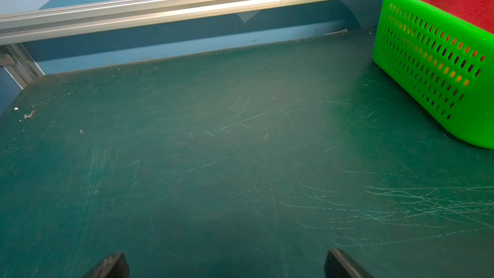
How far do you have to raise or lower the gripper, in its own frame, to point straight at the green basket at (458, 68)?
Up by 1.9 inches

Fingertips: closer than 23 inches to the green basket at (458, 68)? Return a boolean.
True

